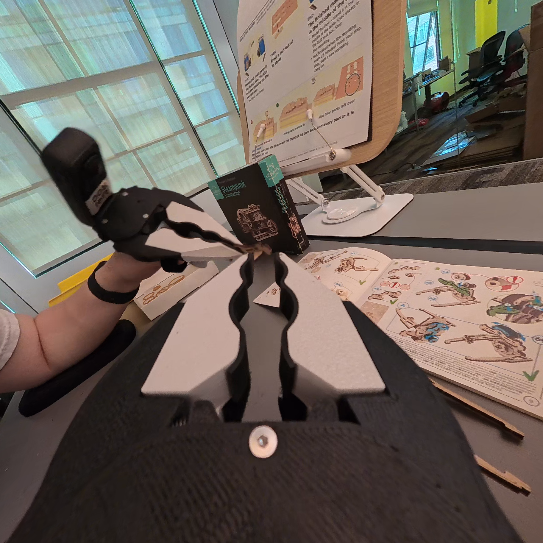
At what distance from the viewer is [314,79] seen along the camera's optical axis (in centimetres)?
34.8

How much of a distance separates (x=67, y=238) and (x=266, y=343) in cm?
298.3

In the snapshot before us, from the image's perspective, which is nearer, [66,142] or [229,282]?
[229,282]

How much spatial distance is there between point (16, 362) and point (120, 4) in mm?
3684

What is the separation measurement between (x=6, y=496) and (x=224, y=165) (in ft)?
11.401

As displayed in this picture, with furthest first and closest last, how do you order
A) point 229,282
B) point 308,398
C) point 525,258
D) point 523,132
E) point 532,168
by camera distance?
point 523,132 > point 532,168 > point 525,258 > point 229,282 > point 308,398

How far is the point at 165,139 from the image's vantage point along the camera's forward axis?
2.816 m

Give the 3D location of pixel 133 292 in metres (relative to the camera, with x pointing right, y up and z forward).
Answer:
(-0.213, -0.033, 0.363)

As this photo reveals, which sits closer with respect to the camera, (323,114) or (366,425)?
(366,425)

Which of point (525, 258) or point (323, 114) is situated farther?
point (323, 114)

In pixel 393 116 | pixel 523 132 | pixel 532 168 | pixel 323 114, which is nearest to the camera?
pixel 393 116

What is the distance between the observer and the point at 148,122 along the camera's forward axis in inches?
106.24

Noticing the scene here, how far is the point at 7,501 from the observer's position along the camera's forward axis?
233mm

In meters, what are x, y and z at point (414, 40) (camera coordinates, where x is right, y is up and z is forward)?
(2.655, 4.278, 4.589)

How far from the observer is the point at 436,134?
12.529 feet

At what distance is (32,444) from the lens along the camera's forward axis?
0.290m

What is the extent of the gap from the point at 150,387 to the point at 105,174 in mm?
252

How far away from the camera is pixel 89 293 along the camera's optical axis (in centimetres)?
34.8

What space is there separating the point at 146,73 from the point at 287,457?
365.2cm

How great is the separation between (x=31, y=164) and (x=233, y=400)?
3119mm

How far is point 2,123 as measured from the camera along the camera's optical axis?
2.045 m

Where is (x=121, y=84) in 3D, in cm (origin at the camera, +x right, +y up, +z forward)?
(-157.0, 195.0, 251.1)

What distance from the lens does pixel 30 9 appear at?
81.45 inches
